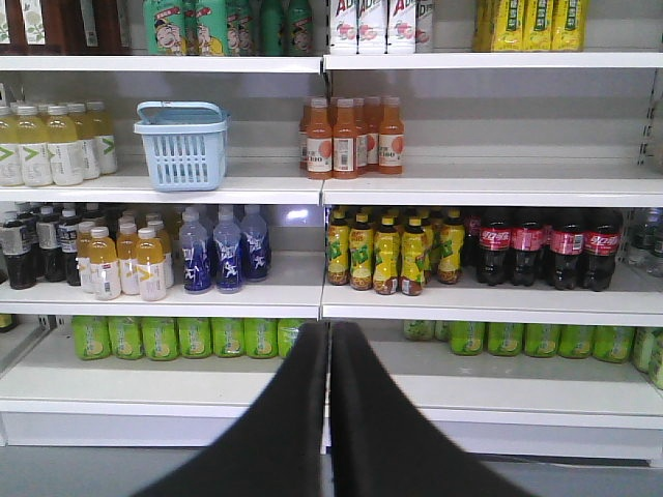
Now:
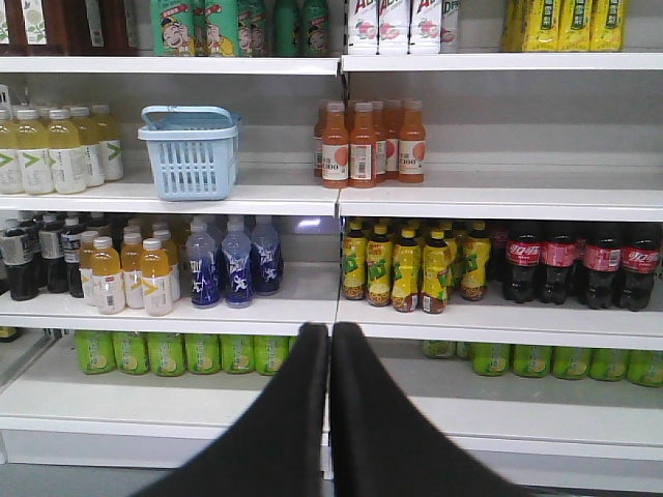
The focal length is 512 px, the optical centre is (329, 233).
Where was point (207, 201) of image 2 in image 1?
[199, 191]
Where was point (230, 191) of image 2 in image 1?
[221, 182]
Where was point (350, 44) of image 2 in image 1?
[332, 44]
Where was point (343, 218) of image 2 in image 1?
[327, 208]
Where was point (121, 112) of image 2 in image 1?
[115, 108]
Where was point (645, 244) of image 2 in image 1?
[606, 229]
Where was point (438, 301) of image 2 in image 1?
[416, 284]
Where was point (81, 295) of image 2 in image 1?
[78, 283]
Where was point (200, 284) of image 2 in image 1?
[192, 271]
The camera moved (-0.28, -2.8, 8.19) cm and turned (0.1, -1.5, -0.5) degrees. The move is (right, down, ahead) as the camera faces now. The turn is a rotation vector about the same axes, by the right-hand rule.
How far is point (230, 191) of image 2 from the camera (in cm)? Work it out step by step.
Same point in image 1: (221, 182)
Lens distortion: small
With the camera's turn undone = (221, 182) rotated by (-0.1, 1.5, 0.5) degrees = (235, 182)
Parallax in y = 182 − 191 = -9 px, too small to triangulate
Depth by eye ≈ 114.4 cm
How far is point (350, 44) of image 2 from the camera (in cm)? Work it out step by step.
Same point in image 1: (332, 44)
Lens distortion: small
With the camera's turn undone = (332, 44) rotated by (-0.1, 1.5, 0.5) degrees = (347, 45)
Parallax in x = 347 − 350 = -3 px, too small to triangulate
Depth by eye ≈ 107.9 cm
